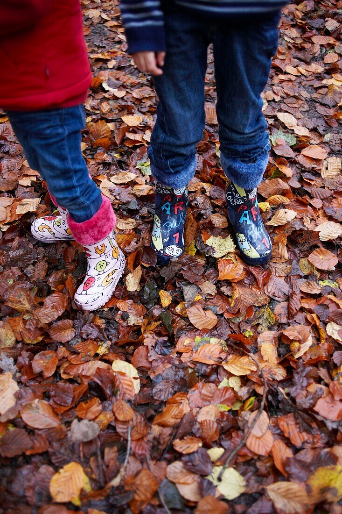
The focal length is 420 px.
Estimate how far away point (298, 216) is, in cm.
106.0
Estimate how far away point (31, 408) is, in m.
0.752
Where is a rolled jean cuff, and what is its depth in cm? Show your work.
Position in the image: (172, 174)
Edge pixels: (151, 168), (192, 176)
Apparent size = √((192 − 151)² + (176 − 168)²) = 42 px
Actual size ≈ 8.9 cm
Distance from the camera = focal length × actual size ÷ apparent size = 420 × 8.9 ÷ 42 = 89.0 cm
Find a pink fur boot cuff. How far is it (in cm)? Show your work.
Position in the image: (94, 225)
Edge pixels: (75, 239), (113, 211)
Apparent size = √((113 − 75)² + (239 − 211)²) = 47 px
Actual size ≈ 9.2 cm
Distance from the camera = focal length × actual size ÷ apparent size = 420 × 9.2 ÷ 47 = 82.2 cm
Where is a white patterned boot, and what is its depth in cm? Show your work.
Position in the image: (98, 258)
Edge pixels: (96, 308), (102, 196)
Apparent size = √((102 − 96)² + (308 − 196)²) = 112 px
Actual size ≈ 23.9 cm
Distance from the camera = focal length × actual size ÷ apparent size = 420 × 23.9 ÷ 112 = 89.6 cm
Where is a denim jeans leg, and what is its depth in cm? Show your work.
Position in the image: (179, 100)
Edge pixels: (171, 186), (187, 14)
Apparent size = √((187 − 171)² + (186 − 14)²) = 173 px
Actual size ≈ 30.7 cm
Distance from the camera = focal length × actual size ÷ apparent size = 420 × 30.7 ÷ 173 = 74.5 cm
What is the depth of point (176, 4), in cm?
63.8
